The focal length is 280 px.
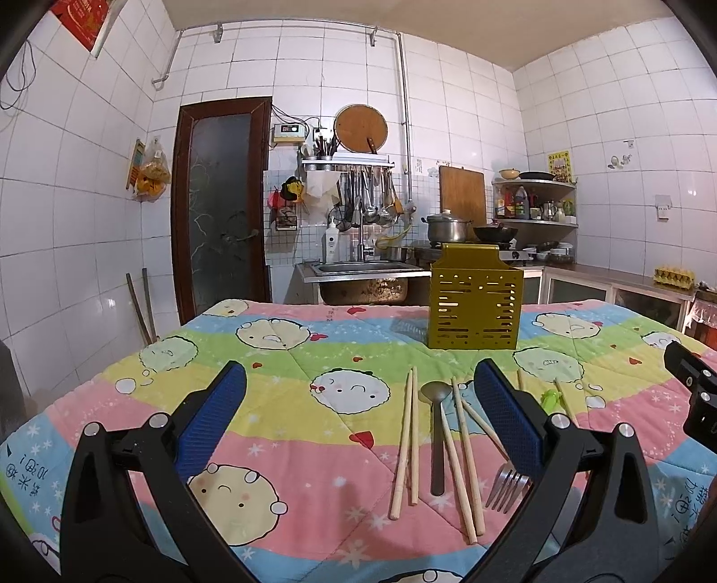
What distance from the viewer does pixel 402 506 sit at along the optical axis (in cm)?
14.7

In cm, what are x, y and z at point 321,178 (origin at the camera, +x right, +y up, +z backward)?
(-21.4, 61.6, -150.8)

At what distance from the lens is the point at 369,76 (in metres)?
1.61

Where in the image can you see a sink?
(359, 269)

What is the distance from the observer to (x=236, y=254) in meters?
1.62

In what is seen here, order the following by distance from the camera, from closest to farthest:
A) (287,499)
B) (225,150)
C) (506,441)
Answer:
(506,441) → (287,499) → (225,150)

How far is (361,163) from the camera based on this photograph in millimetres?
1640

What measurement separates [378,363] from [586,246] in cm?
222.1

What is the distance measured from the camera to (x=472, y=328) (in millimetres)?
408

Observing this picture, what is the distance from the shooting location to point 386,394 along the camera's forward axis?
30.3 centimetres

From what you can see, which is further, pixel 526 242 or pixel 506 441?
pixel 526 242

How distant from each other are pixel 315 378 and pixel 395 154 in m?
1.78

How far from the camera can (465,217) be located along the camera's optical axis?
1.96m

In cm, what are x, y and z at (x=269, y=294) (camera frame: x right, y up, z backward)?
(-56.7, -5.9, -170.4)

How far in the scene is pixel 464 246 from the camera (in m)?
0.47

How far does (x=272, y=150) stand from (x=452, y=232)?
1219mm

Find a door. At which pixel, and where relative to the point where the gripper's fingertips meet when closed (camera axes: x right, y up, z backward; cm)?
[220,202], offset (-87.0, 55.7, -140.4)

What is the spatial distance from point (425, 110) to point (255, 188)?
1369 millimetres

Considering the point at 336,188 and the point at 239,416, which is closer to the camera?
the point at 239,416
